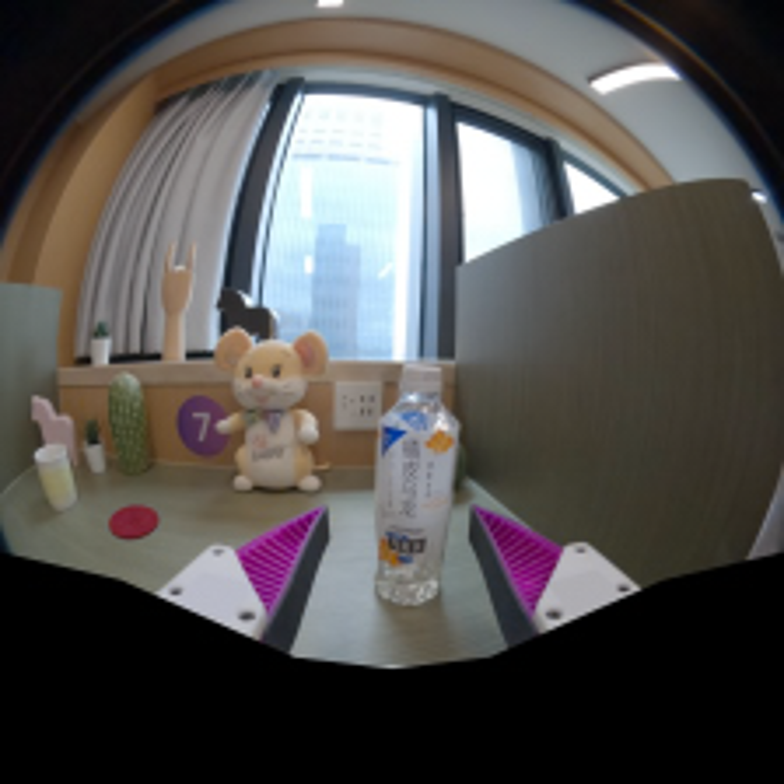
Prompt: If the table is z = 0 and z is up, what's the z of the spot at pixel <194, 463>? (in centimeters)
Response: 0.0

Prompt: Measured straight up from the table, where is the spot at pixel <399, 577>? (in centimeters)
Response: 3.7

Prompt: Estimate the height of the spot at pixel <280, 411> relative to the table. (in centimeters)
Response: 13.0

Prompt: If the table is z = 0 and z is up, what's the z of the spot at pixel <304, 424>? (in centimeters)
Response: 11.0

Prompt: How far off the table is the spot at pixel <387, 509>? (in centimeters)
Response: 10.5

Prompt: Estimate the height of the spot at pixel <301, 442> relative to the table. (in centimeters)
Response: 7.9

